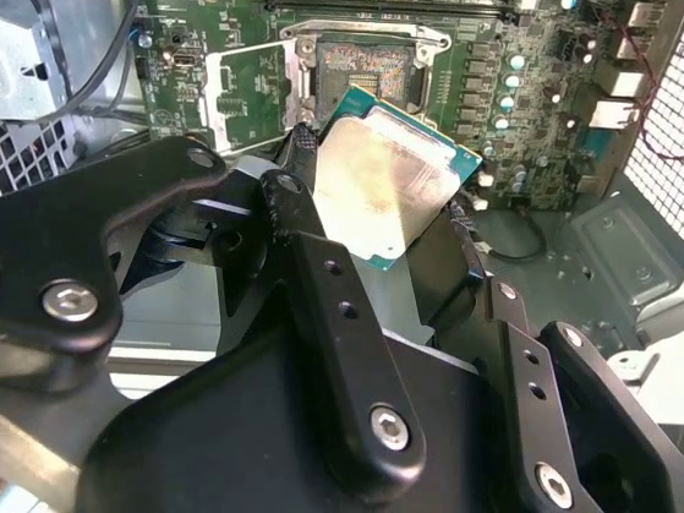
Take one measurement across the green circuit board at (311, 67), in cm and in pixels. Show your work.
Real size ≈ 28.2 cm
Endpoints: (137, 67), (595, 67)
Apparent size = 595 - 137 = 458 px
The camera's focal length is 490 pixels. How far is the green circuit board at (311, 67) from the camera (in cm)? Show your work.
Depth = focal length * real size / apparent size = 490 * 28.2 / 458 = 30.2 cm
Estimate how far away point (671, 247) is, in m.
0.25
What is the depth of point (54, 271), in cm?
6.4
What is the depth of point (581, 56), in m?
0.29
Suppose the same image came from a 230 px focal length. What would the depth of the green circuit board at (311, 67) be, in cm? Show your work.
Depth = focal length * real size / apparent size = 230 * 28.2 / 458 = 14.2 cm
